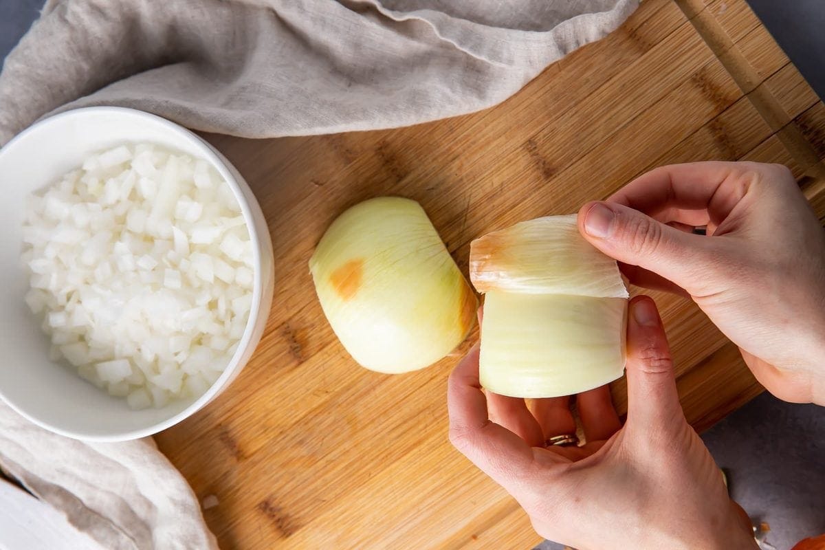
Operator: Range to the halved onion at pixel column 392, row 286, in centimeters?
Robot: 41.8 cm
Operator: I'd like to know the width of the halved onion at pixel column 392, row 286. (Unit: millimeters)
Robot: 80 mm
